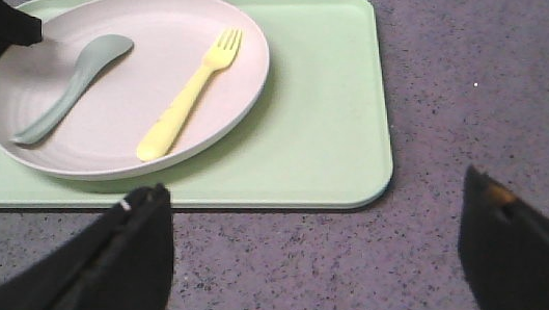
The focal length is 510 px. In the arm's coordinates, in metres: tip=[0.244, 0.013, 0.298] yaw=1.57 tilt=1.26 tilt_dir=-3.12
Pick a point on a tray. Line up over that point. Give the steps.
Tray: pixel (309, 148)
Spot straight below the gripper: below the image
Error right in the image ≈ -0.013 m
Error up in the image ≈ 0.198 m
Image right, in the arm's axes = (cos(yaw), sin(yaw)) = (cos(1.57), sin(1.57)) = (0.001, 1.000)
Image up, in the arm's axes = (-sin(yaw), cos(yaw)) = (-1.000, 0.001)
Move = error right · image right + error up · image up = -0.013 · (0.001, 1.000) + 0.198 · (-1.000, 0.001) = (-0.198, -0.013) m
Target = tip + move = (0.244, 0.013) + (-0.198, -0.013) = (0.046, 0.000) m
Distance to move = √((-0.198)² + (-0.013)²) = 0.198 m
Lined up before the move (within 0.02 m)? 0.198 ≥ 0.02, so no
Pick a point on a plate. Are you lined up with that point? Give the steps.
Plate: pixel (173, 26)
Spot straight below the gripper: below the image
Error right in the image ≈ -0.143 m
Error up in the image ≈ 0.356 m
Image right, in the arm's axes = (cos(yaw), sin(yaw)) = (cos(1.57), sin(1.57)) = (0.001, 1.000)
Image up, in the arm's axes = (-sin(yaw), cos(yaw)) = (-1.000, 0.001)
Move = error right · image right + error up · image up = -0.143 · (0.001, 1.000) + 0.356 · (-1.000, 0.001) = (-0.356, -0.143) m
Target = tip + move = (0.244, 0.013) + (-0.356, -0.143) = (-0.112, -0.130) m
Distance to move = √((-0.356)² + (-0.143)²) = 0.384 m
Lined up (within 0.02 m)? 0.384 ≥ 0.02, so no
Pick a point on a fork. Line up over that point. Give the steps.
Fork: pixel (157, 143)
Spot straight below the gripper: below the image
Error right in the image ≈ -0.129 m
Error up in the image ≈ 0.206 m
Image right, in the arm's axes = (cos(yaw), sin(yaw)) = (cos(1.57), sin(1.57)) = (0.001, 1.000)
Image up, in the arm's axes = (-sin(yaw), cos(yaw)) = (-1.000, 0.001)
Move = error right · image right + error up · image up = -0.129 · (0.001, 1.000) + 0.206 · (-1.000, 0.001) = (-0.206, -0.129) m
Target = tip + move = (0.244, 0.013) + (-0.206, -0.129) = (0.038, -0.116) m
Distance to move = √((-0.206)² + (-0.129)²) = 0.243 m
Lined up before the move (within 0.02 m)? 0.243 ≥ 0.02, so no
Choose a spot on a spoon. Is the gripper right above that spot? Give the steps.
Spoon: pixel (102, 50)
Spot straight below the gripper: below the image
Error right in the image ≈ -0.198 m
Error up in the image ≈ 0.311 m
Image right, in the arm's axes = (cos(yaw), sin(yaw)) = (cos(1.57), sin(1.57)) = (0.001, 1.000)
Image up, in the arm's axes = (-sin(yaw), cos(yaw)) = (-1.000, 0.001)
Move = error right · image right + error up · image up = -0.198 · (0.001, 1.000) + 0.311 · (-1.000, 0.001) = (-0.311, -0.198) m
Target = tip + move = (0.244, 0.013) + (-0.311, -0.198) = (-0.067, -0.185) m
Distance to move = √((-0.311)² + (-0.198)²) = 0.369 m
Lined up (within 0.02 m)? 0.369 ≥ 0.02, so no
